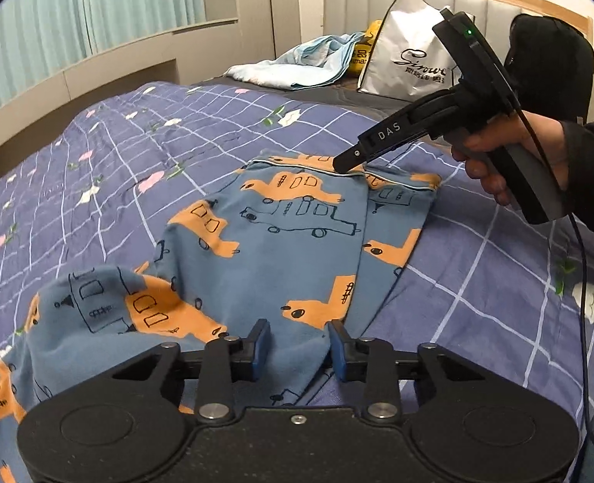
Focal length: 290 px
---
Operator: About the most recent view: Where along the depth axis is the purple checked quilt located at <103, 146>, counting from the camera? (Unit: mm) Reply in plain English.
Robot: The purple checked quilt located at <103, 146> is at a depth of 512 millimetres.
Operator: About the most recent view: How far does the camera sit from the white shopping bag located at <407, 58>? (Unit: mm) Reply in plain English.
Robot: The photo places the white shopping bag located at <407, 58> at a depth of 603 millimetres.
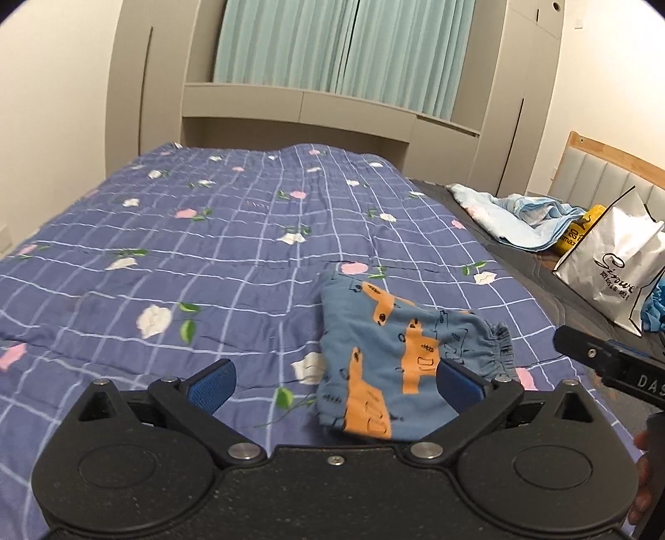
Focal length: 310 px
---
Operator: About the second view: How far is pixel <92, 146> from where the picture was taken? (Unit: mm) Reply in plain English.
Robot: The scene depth at pixel <92, 146> is 1287 millimetres.
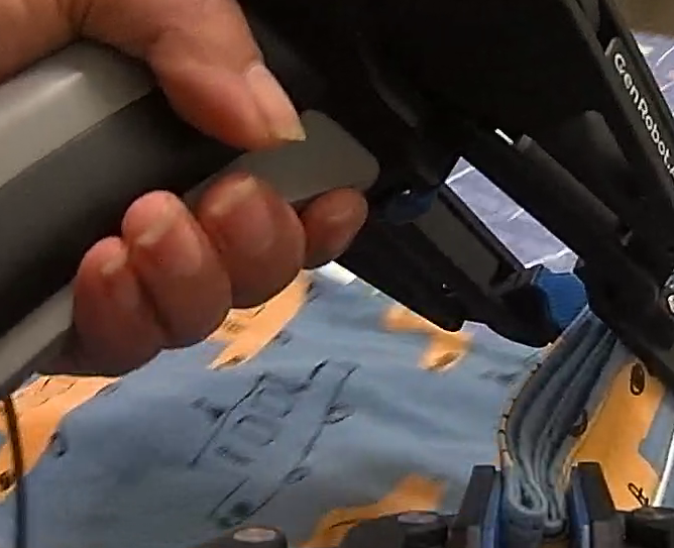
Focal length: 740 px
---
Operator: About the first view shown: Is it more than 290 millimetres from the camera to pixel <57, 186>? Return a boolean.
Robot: True
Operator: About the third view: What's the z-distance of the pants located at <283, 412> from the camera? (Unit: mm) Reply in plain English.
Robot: The range from the camera to the pants located at <283, 412> is 306 millimetres.
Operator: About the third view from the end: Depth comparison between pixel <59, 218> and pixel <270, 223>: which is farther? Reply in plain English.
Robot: Comparing how far pixel <59, 218> and pixel <270, 223> are from the camera, the farther is pixel <59, 218>.
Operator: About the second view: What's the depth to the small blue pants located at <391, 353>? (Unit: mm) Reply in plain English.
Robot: The camera sees the small blue pants located at <391, 353> at a depth of 284 millimetres.
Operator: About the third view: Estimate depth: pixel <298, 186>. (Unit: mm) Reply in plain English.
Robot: Pixel <298, 186> sits 154 millimetres from the camera.
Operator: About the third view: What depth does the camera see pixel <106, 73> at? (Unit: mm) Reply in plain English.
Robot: The camera's distance to pixel <106, 73> comes out to 140 millimetres.
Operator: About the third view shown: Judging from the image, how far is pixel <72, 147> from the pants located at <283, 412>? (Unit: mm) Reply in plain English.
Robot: Measured point to point, pixel <72, 147> and the pants located at <283, 412> are 192 millimetres apart.
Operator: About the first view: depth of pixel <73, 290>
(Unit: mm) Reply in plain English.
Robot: Relative to the camera, pixel <73, 290> sits at a depth of 144 millimetres.
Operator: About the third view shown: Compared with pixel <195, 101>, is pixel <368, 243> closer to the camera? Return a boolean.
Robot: False
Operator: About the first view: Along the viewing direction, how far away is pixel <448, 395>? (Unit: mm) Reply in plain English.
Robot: Seen from the camera, pixel <448, 395> lies at a depth of 58 millimetres.
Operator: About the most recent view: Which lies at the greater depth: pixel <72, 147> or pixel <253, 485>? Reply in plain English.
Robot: Out of pixel <72, 147> and pixel <253, 485>, the one further from the camera is pixel <253, 485>.
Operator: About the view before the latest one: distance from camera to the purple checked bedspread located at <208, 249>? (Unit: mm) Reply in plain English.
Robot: The purple checked bedspread located at <208, 249> appears at a camera distance of 462 millimetres.
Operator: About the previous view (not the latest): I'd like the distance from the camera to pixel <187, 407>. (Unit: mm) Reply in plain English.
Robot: In camera coordinates, pixel <187, 407> has a depth of 76 millimetres.
